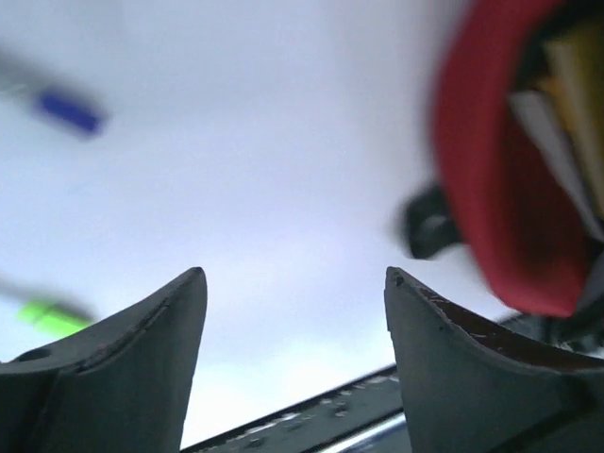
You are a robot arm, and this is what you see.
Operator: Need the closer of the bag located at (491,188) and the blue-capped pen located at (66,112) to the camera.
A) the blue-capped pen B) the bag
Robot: A
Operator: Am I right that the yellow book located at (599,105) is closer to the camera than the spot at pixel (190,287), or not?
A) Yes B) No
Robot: B
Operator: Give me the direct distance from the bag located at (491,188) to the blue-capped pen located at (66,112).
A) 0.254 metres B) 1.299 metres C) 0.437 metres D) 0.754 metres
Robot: A
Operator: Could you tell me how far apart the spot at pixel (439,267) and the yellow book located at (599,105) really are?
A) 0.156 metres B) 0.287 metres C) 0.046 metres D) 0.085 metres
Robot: A
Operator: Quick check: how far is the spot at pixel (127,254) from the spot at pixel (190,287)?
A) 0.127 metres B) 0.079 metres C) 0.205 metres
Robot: A
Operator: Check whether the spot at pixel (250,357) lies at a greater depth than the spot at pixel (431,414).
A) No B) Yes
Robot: B
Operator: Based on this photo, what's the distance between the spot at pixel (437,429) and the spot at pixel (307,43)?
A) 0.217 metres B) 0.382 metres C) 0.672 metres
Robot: A
